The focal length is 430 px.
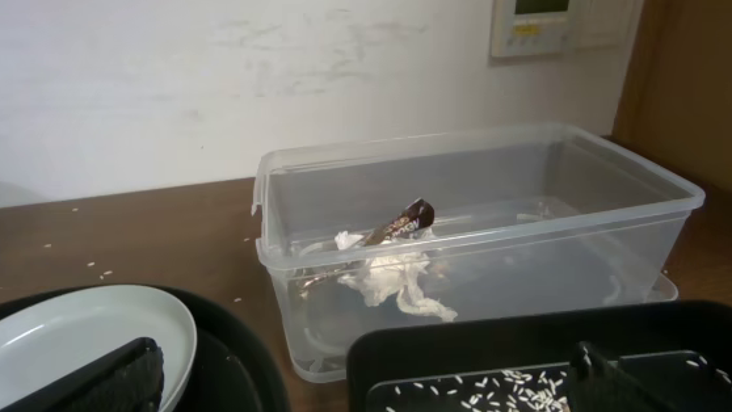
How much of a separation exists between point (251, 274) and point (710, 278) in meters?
0.434

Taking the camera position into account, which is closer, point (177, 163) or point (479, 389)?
point (479, 389)

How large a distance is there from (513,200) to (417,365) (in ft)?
0.897

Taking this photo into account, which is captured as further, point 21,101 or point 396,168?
point 21,101

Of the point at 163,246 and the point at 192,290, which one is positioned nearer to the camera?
the point at 192,290

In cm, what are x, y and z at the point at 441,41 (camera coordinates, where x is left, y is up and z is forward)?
(-10.2, 22.3, 57.7)

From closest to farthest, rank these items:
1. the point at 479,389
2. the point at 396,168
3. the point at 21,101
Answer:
the point at 479,389
the point at 396,168
the point at 21,101

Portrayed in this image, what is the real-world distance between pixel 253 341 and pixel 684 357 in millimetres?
316

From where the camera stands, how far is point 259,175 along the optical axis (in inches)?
14.74

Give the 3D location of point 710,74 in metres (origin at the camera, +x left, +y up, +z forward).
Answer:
(-0.452, 0.173, 0.558)

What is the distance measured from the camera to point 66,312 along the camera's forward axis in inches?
13.63

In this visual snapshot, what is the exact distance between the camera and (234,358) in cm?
31.4

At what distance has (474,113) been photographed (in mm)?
641

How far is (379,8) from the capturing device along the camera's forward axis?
54.2 centimetres

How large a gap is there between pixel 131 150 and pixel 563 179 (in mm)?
542

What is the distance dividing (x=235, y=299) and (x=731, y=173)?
62.5 cm

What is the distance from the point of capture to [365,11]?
0.541m

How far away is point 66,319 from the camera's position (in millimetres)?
345

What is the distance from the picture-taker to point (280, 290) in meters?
0.270

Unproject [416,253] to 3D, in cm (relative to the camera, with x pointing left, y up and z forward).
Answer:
(-3.1, -3.0, 26.6)

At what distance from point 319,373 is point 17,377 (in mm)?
223

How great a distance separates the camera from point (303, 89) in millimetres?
575

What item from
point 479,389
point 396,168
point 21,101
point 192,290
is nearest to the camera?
point 479,389
